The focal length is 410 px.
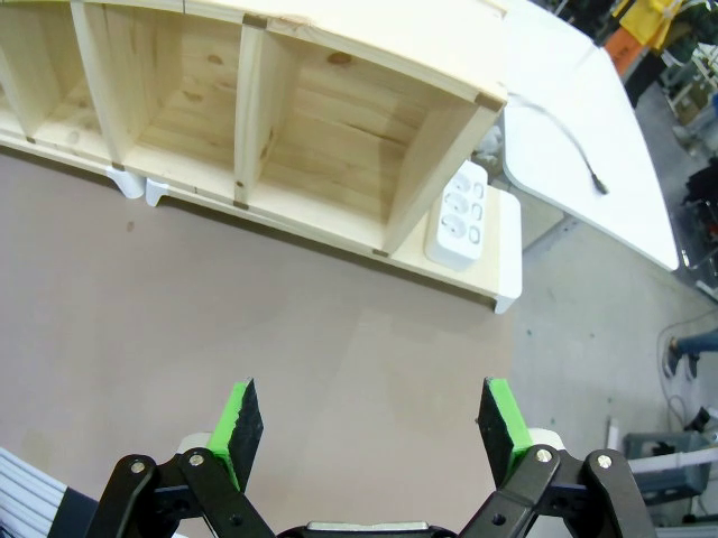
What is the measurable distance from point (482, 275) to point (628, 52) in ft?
10.595

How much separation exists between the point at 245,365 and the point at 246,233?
18.4 cm

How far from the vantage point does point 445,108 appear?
40.1cm

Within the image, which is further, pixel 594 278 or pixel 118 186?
pixel 594 278

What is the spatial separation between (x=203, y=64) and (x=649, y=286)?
2694mm

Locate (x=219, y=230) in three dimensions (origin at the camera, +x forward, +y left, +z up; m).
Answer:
(0.537, 0.194, 0.066)

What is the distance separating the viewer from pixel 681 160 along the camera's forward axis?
318.4 cm

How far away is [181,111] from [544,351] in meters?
1.723

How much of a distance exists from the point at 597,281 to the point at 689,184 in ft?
6.702

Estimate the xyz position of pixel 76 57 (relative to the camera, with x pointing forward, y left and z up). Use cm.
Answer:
(45.4, 44.3, 34.5)

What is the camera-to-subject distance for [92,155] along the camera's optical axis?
1.493 feet

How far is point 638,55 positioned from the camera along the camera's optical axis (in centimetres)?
256.8

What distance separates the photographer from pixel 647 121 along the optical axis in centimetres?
325.3

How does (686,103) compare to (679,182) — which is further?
(686,103)

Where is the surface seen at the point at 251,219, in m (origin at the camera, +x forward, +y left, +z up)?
(0.512, 0.140, 0.077)

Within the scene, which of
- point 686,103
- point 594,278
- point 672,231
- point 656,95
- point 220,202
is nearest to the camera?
point 220,202

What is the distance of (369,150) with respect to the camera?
573 mm

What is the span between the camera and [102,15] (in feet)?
0.919

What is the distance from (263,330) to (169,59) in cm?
39.9

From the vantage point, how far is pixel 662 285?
2208 millimetres

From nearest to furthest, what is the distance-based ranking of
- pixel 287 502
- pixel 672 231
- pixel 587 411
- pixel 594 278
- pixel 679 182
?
1. pixel 287 502
2. pixel 587 411
3. pixel 594 278
4. pixel 672 231
5. pixel 679 182

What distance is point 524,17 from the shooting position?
122.4cm
